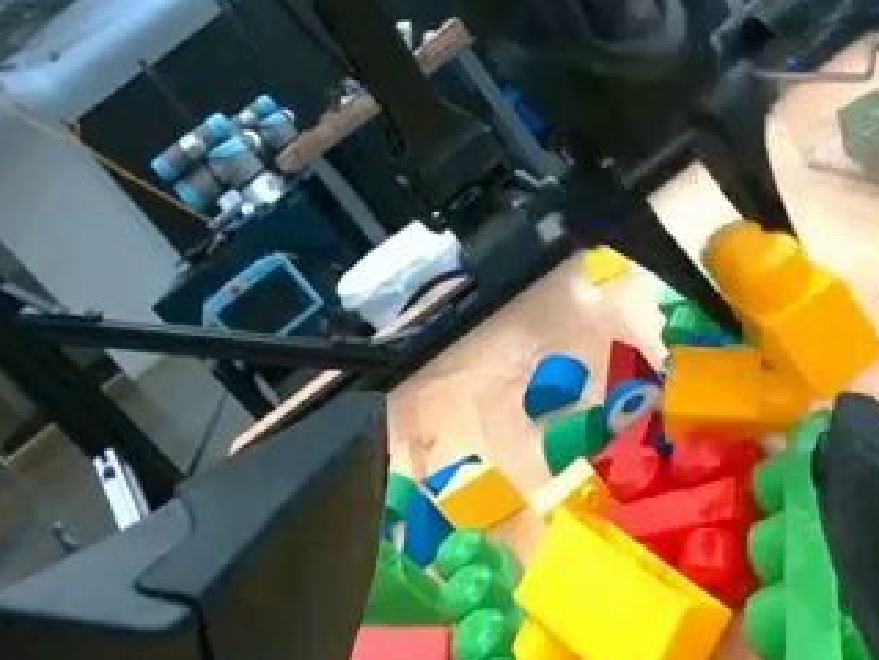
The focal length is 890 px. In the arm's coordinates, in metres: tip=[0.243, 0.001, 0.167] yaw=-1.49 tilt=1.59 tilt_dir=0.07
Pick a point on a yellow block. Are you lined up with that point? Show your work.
Yellow block: pixel (605, 595)
Spot straight below the gripper: below the picture
Error right in the picture ~ -0.083 m
Error up in the picture ~ 0.156 m
Picture right, in the arm's axes = (cos(yaw), sin(yaw)) = (cos(-1.49), sin(-1.49)) = (0.081, -0.997)
Picture up, in the arm's axes = (-sin(yaw), cos(yaw)) = (0.997, 0.081)
Move = error right * picture right + error up * picture up = -0.083 * (0.081, -0.997) + 0.156 * (0.997, 0.081) = (0.149, 0.095) m
Target = tip + move = (0.243, 0.001) + (0.149, 0.095) = (0.392, 0.096) m
Distance to move = sqrt(0.149**2 + 0.095**2) = 0.177 m
Lined up (within 0.02 m)? 0.177 >= 0.02, so no
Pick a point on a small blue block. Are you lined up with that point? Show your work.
Small blue block: pixel (561, 375)
Spot straight below the gripper: below the picture
Error right in the picture ~ -0.109 m
Error up in the picture ~ 0.400 m
Picture right, in the arm's axes = (cos(yaw), sin(yaw)) = (cos(-1.49), sin(-1.49)) = (0.081, -0.997)
Picture up, in the arm's axes = (-sin(yaw), cos(yaw)) = (0.997, 0.081)
Move = error right * picture right + error up * picture up = -0.109 * (0.081, -0.997) + 0.400 * (0.997, 0.081) = (0.390, 0.141) m
Target = tip + move = (0.243, 0.001) + (0.390, 0.141) = (0.633, 0.142) m
Distance to move = sqrt(0.390**2 + 0.141**2) = 0.415 m
Lined up (within 0.02 m)? 0.415 >= 0.02, so no
